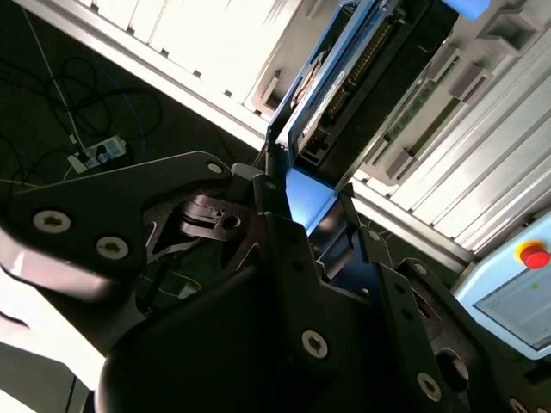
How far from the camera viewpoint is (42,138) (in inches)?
50.05

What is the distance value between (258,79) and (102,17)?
0.173m

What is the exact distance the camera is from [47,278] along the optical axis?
0.062 meters

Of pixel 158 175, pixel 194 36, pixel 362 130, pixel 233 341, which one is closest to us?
pixel 233 341

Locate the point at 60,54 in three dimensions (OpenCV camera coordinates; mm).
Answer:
(-720, -507, 1137)

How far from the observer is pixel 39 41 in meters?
1.120

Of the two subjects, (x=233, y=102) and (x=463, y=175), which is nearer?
(x=233, y=102)

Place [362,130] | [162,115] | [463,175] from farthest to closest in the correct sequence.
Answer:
1. [162,115]
2. [463,175]
3. [362,130]

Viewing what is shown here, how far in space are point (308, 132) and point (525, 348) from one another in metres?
0.598

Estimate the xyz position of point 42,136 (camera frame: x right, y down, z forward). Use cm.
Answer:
(-87.0, -25.7, 126.8)

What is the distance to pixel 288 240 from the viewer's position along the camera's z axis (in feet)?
0.295

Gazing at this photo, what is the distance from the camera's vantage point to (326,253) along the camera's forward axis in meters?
0.131

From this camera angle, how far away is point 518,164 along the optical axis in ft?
1.357

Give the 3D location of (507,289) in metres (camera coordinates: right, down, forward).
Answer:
(0.325, 0.118, 0.469)

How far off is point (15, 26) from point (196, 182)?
141.8 centimetres

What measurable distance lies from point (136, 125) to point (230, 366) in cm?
132.3

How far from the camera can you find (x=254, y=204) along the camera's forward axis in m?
0.104

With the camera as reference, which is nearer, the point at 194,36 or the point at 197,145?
the point at 194,36

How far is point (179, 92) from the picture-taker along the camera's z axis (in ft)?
1.263

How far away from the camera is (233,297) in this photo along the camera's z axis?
0.249 feet

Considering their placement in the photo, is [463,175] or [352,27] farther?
[463,175]

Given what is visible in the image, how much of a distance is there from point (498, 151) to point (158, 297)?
5.033 feet

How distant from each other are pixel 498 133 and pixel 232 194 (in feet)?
1.333
